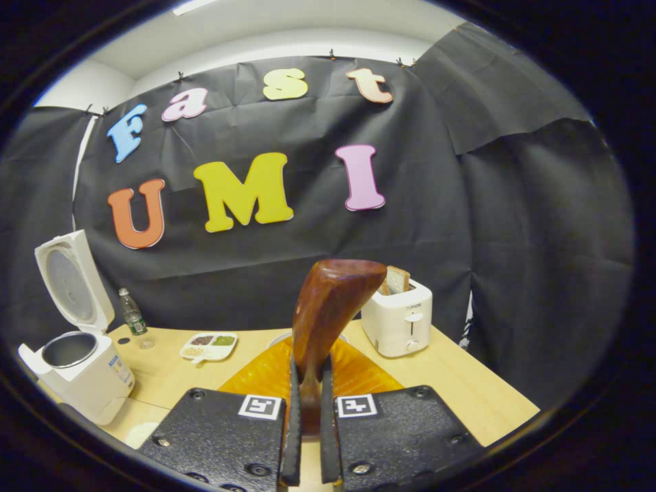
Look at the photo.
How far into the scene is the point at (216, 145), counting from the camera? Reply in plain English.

Along the camera's viewing axis, the point at (216, 145) is 27.7 in out.

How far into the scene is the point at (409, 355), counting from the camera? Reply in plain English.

Along the camera's viewing axis, the point at (409, 355) is 17.1 in out.

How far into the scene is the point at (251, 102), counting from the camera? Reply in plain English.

Along the camera's viewing axis, the point at (251, 102) is 28.1 in out.

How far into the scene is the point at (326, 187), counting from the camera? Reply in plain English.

Along the camera's viewing axis, the point at (326, 187) is 32.4 in out.

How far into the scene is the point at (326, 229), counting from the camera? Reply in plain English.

Along the camera's viewing axis, the point at (326, 229) is 33.3 in out.

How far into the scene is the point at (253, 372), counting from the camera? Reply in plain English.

Along the camera's viewing axis, the point at (253, 372) is 3.4 in out.

